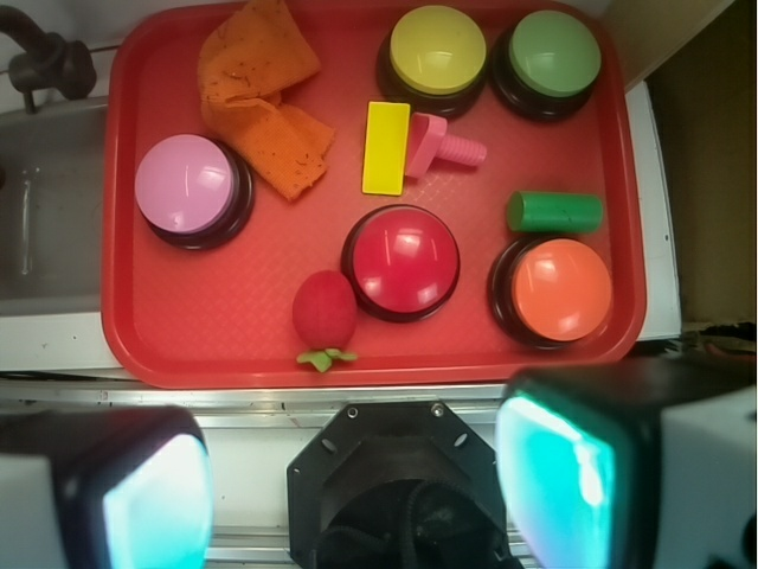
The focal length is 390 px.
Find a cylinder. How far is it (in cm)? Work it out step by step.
Position in the image: (551, 212)
Edges: (507, 211), (603, 213)
Size in pixels = √((603 − 507)² + (213 − 211)²) = 96 px
Physical size ≈ 6.9 cm
Depth = focal length × physical size / size in pixels = 390 × 6.9 / 96 = 28.0 cm
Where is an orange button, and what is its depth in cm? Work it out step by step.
Position in the image: (561, 279)
Edges: (561, 240), (561, 340)
Size in pixels = 340 − 240 = 100 px
Physical size ≈ 7.0 cm
Depth = focal length × physical size / size in pixels = 390 × 7.0 / 100 = 27.3 cm
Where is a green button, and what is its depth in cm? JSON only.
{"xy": [553, 53], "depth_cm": 27.7}
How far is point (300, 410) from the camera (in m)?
0.287
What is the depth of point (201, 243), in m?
0.289
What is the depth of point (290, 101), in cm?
30.4
